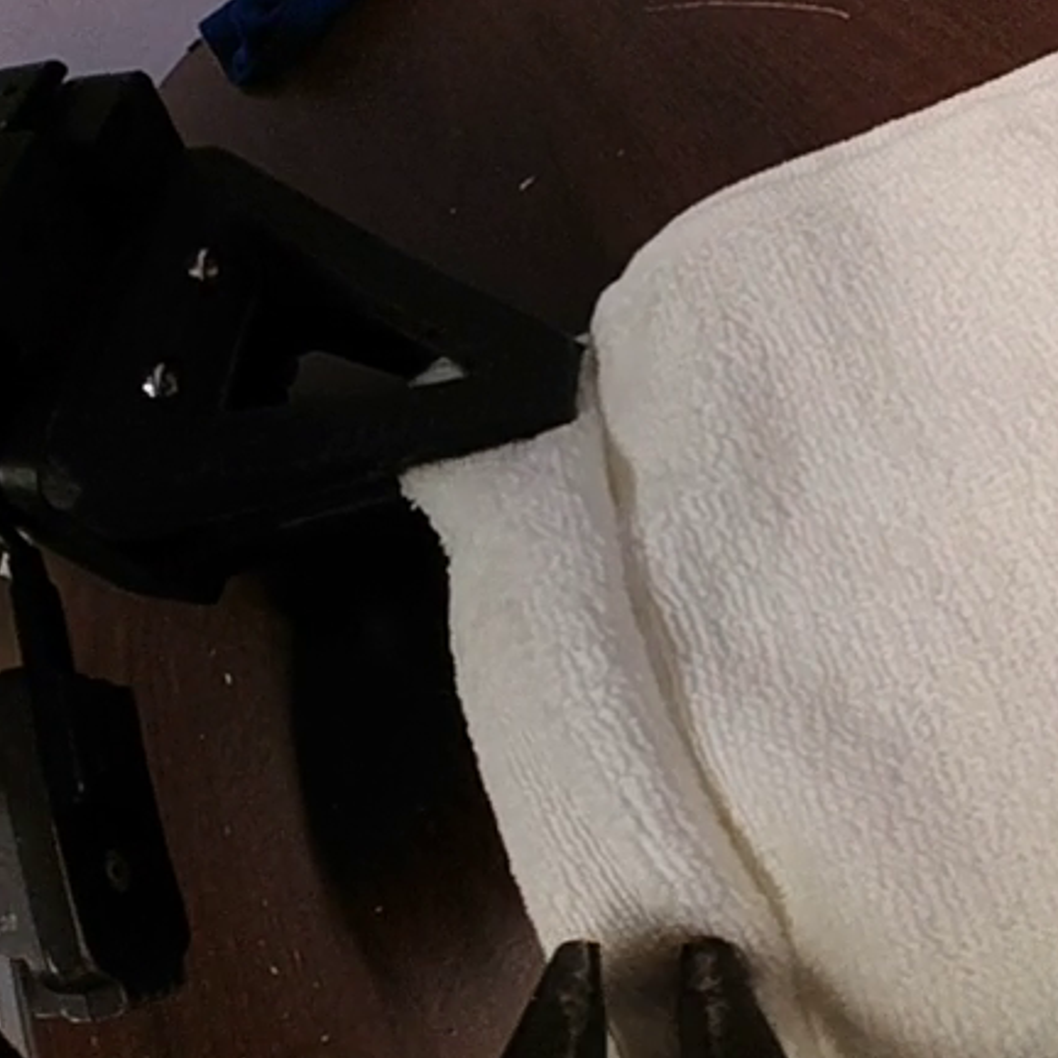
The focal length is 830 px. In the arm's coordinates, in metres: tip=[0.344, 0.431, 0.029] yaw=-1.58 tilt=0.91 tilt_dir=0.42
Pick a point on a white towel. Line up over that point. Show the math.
White towel: pixel (931, 628)
Going straight down, the gripper lands at: (651, 974)
Error right in the picture ≈ 0.037 m
Error up in the picture ≈ 0.041 m
Picture right, in the arm's axes = (cos(yaw), sin(yaw)) = (cos(-1.58), sin(-1.58)) = (-0.009, -1.000)
Picture up, in the arm's axes = (-sin(yaw), cos(yaw)) = (1.000, -0.009)
Move = error right × picture right + error up × picture up = 0.037 × (-0.009, -1.000) + 0.041 × (1.000, -0.009) = (0.041, -0.037) m
Goal = tip + move = (0.344, 0.431) + (0.041, -0.037) = (0.385, 0.394) m
Length of the move = √(0.041² + (-0.037)²) = 0.055 m
Lined up to begin with (within 0.02 m)? 0.055 ≥ 0.02, so no
